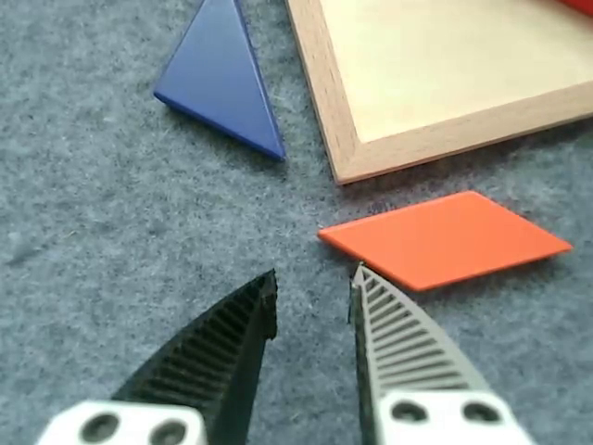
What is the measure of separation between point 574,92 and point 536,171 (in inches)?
1.00

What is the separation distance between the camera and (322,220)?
5.30 inches

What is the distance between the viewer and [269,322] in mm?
117

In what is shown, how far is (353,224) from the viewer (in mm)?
124

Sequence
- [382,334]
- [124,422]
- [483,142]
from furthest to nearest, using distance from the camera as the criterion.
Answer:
1. [483,142]
2. [382,334]
3. [124,422]

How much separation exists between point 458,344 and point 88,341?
0.117m

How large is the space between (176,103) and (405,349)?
97 mm

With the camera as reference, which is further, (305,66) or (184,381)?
(305,66)

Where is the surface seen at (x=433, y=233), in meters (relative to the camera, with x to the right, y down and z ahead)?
(0.040, 0.003, 0.124)

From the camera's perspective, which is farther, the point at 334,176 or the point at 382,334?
the point at 334,176

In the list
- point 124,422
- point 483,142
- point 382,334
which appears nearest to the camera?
point 124,422

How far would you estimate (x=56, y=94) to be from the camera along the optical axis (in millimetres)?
141

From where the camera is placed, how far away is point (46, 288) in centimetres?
13.6

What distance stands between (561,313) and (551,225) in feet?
0.089

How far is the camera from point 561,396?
5.03 inches

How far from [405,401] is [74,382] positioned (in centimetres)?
11.0

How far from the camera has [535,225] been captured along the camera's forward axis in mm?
123

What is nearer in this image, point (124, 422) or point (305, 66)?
point (124, 422)

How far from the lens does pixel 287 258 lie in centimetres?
13.4

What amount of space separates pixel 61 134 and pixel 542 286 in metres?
0.162

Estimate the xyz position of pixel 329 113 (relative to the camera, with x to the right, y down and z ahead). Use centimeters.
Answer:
(1.0, -3.4, 12.9)

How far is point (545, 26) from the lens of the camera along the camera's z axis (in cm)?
13.4

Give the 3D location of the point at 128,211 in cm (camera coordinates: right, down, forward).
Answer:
(-5.5, -0.4, 13.7)
